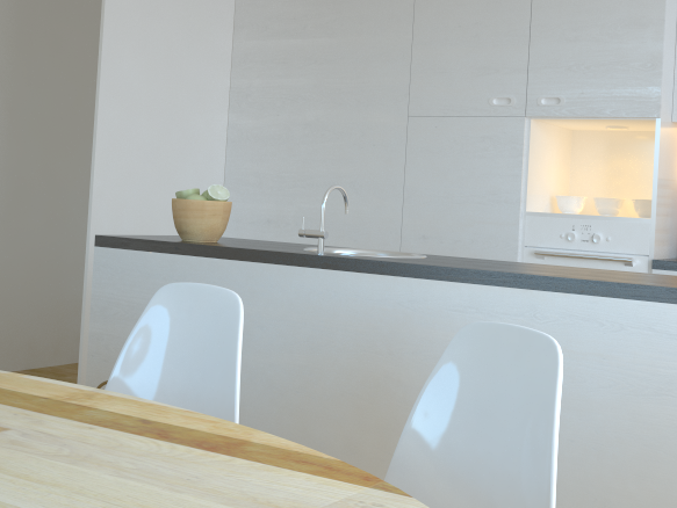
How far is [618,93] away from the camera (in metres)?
4.39

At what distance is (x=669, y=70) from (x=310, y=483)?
3.50 m

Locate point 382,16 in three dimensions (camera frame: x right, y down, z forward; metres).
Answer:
(0.22, -1.17, 5.00)

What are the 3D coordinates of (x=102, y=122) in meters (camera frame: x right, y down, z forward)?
(-1.09, -0.61, 4.73)

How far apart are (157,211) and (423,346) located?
2531mm

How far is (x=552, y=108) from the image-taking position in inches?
179

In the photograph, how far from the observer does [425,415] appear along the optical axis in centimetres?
202

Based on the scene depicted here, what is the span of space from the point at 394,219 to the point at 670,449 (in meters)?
2.58

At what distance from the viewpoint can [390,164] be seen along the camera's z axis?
196 inches

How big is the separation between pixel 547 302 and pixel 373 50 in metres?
2.62

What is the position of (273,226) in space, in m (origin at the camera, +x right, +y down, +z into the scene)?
(-0.34, -0.14, 5.36)

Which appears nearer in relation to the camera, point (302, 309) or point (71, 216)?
point (302, 309)

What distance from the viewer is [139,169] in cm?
497

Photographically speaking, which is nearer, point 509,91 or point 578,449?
point 578,449

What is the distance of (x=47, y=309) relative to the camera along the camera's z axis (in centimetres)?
634

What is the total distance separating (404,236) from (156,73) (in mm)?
1457

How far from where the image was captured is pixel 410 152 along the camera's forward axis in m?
4.93

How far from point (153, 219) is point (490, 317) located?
2.68 metres

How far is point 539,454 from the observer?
1.79 metres

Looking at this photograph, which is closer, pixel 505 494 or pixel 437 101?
pixel 505 494

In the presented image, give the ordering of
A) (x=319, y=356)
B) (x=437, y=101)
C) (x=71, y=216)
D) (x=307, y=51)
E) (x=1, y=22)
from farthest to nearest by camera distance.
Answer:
1. (x=71, y=216)
2. (x=1, y=22)
3. (x=307, y=51)
4. (x=437, y=101)
5. (x=319, y=356)

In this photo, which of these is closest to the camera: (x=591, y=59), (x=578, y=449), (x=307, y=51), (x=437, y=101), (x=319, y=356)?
(x=578, y=449)

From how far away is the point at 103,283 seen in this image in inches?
139
